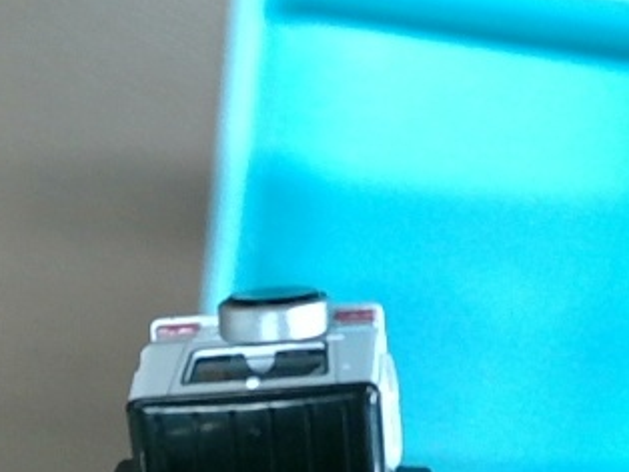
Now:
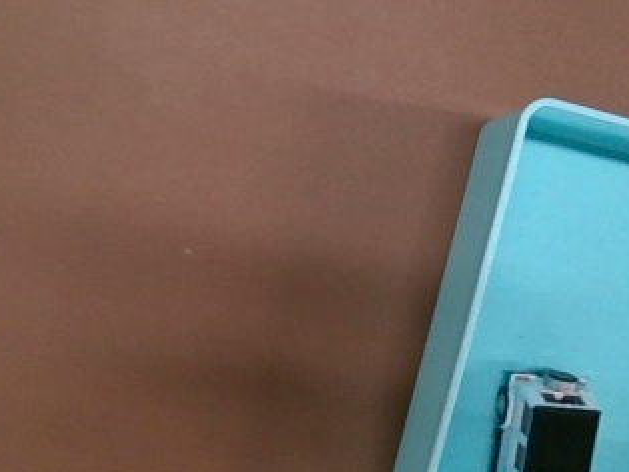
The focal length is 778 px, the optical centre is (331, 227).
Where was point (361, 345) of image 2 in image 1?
hidden
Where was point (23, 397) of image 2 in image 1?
out of view
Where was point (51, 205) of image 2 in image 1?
out of view
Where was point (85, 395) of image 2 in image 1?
out of view
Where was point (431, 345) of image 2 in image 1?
hidden
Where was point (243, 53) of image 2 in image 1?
out of view
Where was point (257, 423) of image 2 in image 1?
out of view
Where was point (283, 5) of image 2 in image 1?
out of view
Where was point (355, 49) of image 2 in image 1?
out of view
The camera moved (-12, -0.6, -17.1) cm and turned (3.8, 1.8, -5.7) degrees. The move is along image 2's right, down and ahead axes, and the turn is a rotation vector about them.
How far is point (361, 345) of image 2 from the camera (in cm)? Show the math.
Match in image 1: hidden, so can't triangulate
Estimated depth ~ 49.9 cm
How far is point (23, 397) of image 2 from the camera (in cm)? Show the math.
Match in image 1: out of view, so can't triangulate
Estimated depth ~ 48.3 cm
